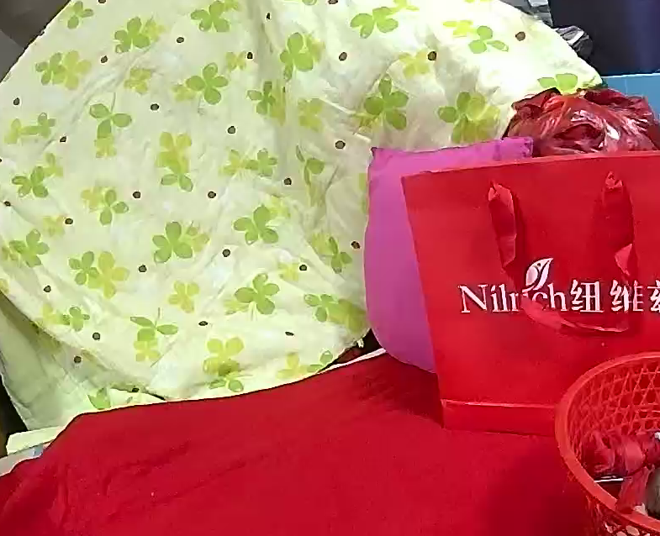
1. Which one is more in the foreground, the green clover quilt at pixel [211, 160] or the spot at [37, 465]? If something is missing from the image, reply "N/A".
the spot at [37, 465]
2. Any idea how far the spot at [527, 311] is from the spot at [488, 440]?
around 0.186 meters
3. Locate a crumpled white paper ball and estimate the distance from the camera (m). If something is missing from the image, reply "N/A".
N/A
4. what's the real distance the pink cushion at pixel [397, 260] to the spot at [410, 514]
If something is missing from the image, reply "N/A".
around 0.421 meters
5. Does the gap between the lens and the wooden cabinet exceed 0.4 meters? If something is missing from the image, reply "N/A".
N/A
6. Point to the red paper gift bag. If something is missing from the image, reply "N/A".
[563, 295]
